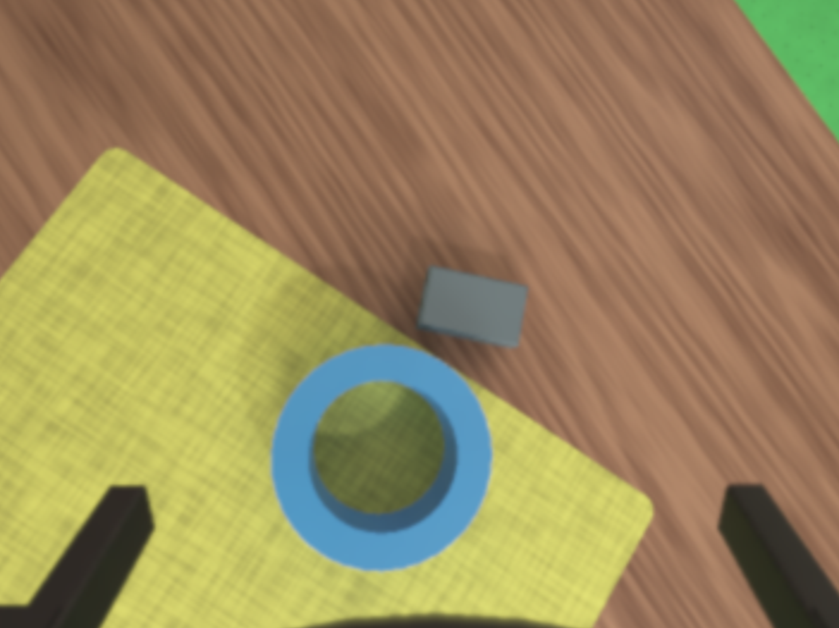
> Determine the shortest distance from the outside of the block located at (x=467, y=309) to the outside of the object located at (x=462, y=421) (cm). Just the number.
1.6
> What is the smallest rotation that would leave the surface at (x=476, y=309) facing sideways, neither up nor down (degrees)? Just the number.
90
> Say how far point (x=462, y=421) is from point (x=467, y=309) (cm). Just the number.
6.7
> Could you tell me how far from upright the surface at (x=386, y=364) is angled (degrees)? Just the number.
90
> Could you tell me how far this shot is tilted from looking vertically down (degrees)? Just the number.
9
